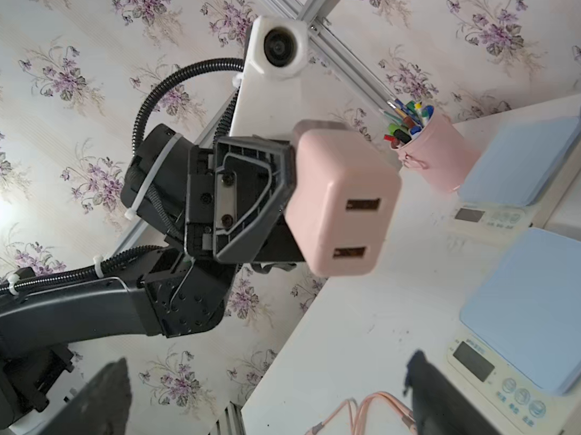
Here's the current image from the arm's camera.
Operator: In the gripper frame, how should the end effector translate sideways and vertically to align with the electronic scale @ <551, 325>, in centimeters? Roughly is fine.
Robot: 25 centimeters right, 16 centimeters down
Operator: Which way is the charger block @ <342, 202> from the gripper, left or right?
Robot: Right
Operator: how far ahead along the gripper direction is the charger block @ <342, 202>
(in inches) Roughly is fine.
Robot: 2 inches
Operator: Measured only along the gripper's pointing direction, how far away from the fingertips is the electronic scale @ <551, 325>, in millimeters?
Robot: 163 millimeters
